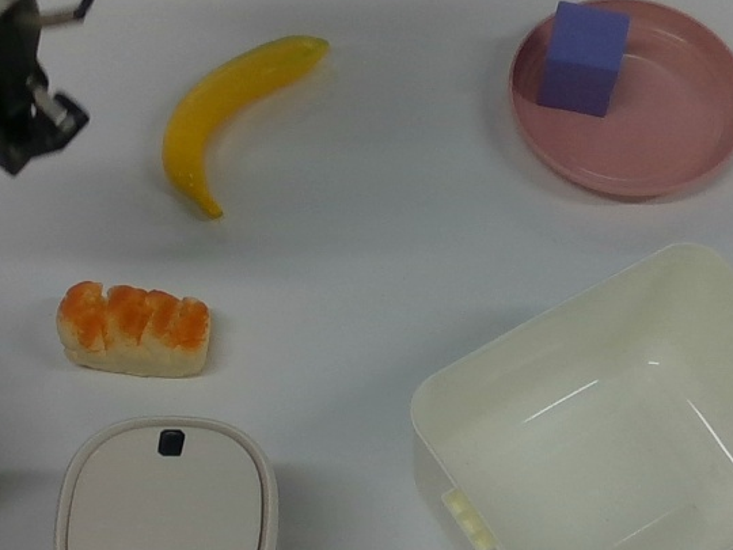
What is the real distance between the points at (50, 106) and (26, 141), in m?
0.041
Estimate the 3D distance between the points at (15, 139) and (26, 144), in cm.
2.1
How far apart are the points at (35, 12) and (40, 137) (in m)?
0.077
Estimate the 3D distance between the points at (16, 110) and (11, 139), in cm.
4.8
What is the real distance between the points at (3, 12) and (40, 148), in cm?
9.9
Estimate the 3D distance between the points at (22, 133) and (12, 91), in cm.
5.7
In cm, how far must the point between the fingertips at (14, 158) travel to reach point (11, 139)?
4.7
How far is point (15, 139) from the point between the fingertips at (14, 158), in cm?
4.9
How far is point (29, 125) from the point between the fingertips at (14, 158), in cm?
5.9
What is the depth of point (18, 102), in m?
0.672
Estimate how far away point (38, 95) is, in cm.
67.4
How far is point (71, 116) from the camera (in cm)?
68.5
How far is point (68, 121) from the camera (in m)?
0.684
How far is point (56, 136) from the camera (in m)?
0.680
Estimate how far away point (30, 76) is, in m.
0.663
